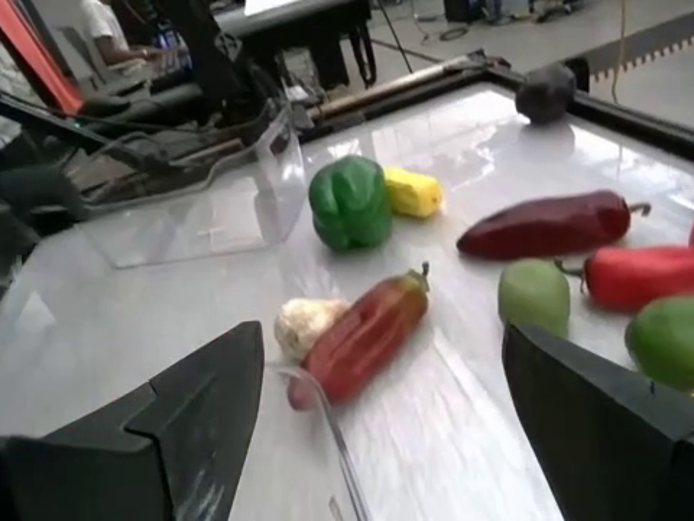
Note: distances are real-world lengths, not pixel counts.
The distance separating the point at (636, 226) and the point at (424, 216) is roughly 7.0 in.
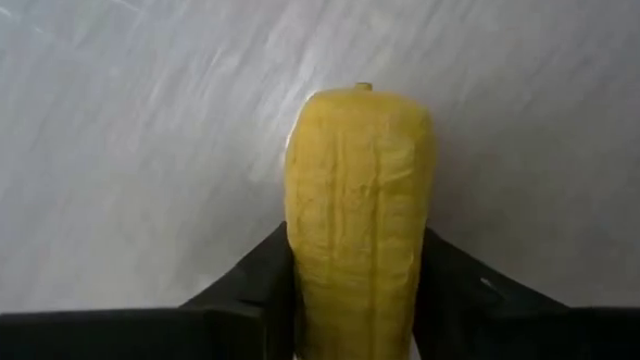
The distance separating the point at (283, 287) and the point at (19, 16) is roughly 6.0 in.
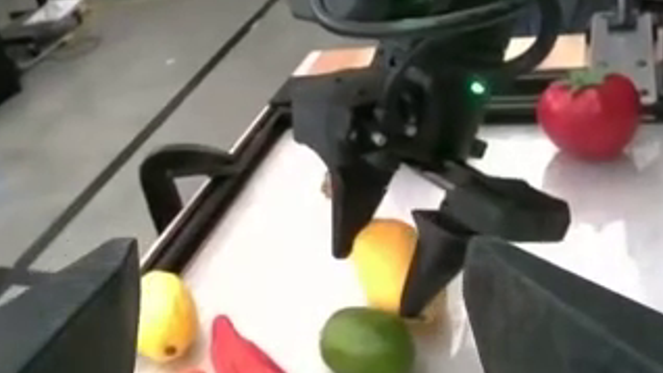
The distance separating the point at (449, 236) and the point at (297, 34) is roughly 121.4 in.
